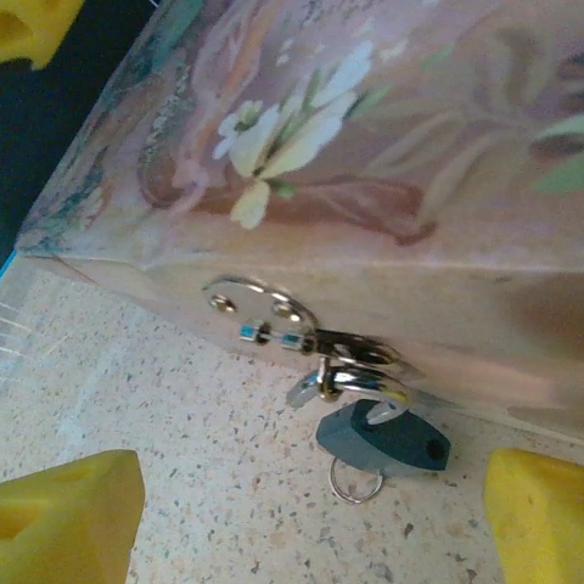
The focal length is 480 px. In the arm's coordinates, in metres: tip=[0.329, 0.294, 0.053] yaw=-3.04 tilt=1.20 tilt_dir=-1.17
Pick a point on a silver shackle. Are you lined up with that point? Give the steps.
Silver shackle: pixel (357, 382)
Spot straight below the gripper: (414, 512)
Gap right in the picture ~ 0.016 m, ignoring height (the point only appears left of the landing spot because of the viewpoint)
Gap up in the picture ~ 0.012 m
Picture right, in the arm's axes = (cos(yaw), sin(yaw)) = (cos(-3.04), sin(-3.04)) = (-0.995, -0.101)
Picture up, in the arm's axes = (-sin(yaw), cos(yaw)) = (0.101, -0.995)
Move = gap right * picture right + gap up * picture up = 0.016 * (-0.995, -0.101) + 0.012 * (0.101, -0.995) = (-0.015, -0.014) m
Target = tip + move = (0.329, 0.294) + (-0.015, -0.014) = (0.314, 0.280) m
Distance to move = sqrt((-0.015)**2 + (-0.014)**2) = 0.021 m
Lined up (within 0.02 m)? 0.021 >= 0.02, so no
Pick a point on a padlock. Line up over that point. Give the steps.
Padlock: pixel (385, 442)
Spot straight below the gripper: (414, 512)
Gap right in the picture ~ 0.006 m, ignoring height (the point only appears left of the landing spot because of the viewpoint)
Gap up in the picture ~ 0.011 m
Picture right, in the arm's axes = (cos(yaw), sin(yaw)) = (cos(-3.04), sin(-3.04)) = (-0.995, -0.101)
Picture up, in the arm's axes = (-sin(yaw), cos(yaw)) = (0.101, -0.995)
Move = gap right * picture right + gap up * picture up = 0.006 * (-0.995, -0.101) + 0.011 * (0.101, -0.995) = (-0.005, -0.012) m
Target = tip + move = (0.329, 0.294) + (-0.005, -0.012) = (0.324, 0.282) m
Distance to move = sqrt((-0.005)**2 + (-0.012)**2) = 0.013 m
Lined up before the move (within 0.02 m)? 0.013 < 0.02, so yes
